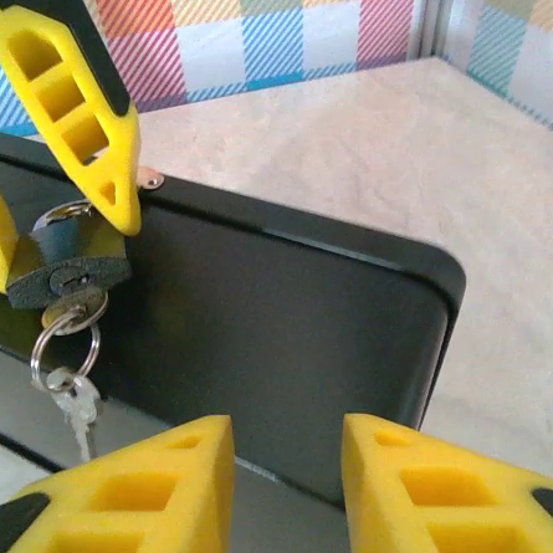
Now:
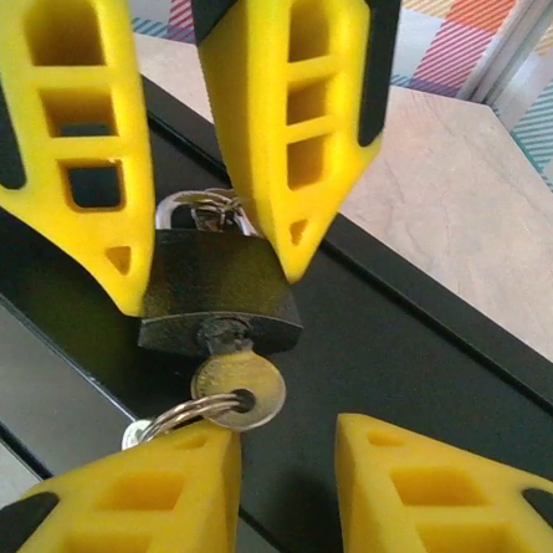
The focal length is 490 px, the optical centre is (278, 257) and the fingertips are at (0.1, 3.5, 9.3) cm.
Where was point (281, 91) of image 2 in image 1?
[34, 101]
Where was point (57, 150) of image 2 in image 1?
out of view
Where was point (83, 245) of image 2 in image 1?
out of view
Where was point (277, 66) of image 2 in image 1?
[20, 86]
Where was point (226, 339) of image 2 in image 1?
[75, 284]
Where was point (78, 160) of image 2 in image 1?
out of view
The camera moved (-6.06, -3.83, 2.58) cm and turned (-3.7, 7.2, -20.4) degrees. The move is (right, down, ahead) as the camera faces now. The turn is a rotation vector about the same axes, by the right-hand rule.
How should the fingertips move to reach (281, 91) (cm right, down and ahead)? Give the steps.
Match in image 1: (34, 101)
Lens distortion: small
With the camera's turn undone = (34, 101) rotated by (3.7, -7.2, 20.4) degrees = (29, -41)
Parallax in x = 29 - 281 = -252 px
Pixels from centre = 29 - 278 = -249 px
Depth = (focal length × move right - pixels from centre × move ahead) / parallax = (490 × (-6.06) - (-249) × 2.58) / (-252) = (-2969.4 - (-642.42)) / (-252) = -2326.98 / (-252) = 9.2 cm
Right of the camera = (x - centre x) × depth / focal length = (281 - 278) × 9.2 / 490 = 0.1 cm
Down from the camera = (y - centre y) × depth / focal length = (91 - 257) × 9.2 / 490 = -3.1 cm
From the fingertips = (right, down, depth) - fingertips = (0.1, -3.1, 9.2) - (0.1, 3.5, 9.3) = (0.0, -6.6, -0.1) cm
Between the fingers? no
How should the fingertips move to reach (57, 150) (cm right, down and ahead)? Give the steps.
Match in image 1: out of view, so can't triangulate
Depth ≈ 7.6 cm
Right of the camera = (x - centre x) × depth / focal length = (57 - 278) × 7.6 / 490 = -3.4 cm
Down from the camera = (y - centre y) × depth / focal length = (150 - 257) × 7.6 / 490 = -1.7 cm
From the fingertips = (right, down, depth) - fingertips = (-3.4, -1.7, 7.6) - (0.1, 3.5, 9.3) = (-3.5, -5.2, -1.7) cm
Between the fingers? no
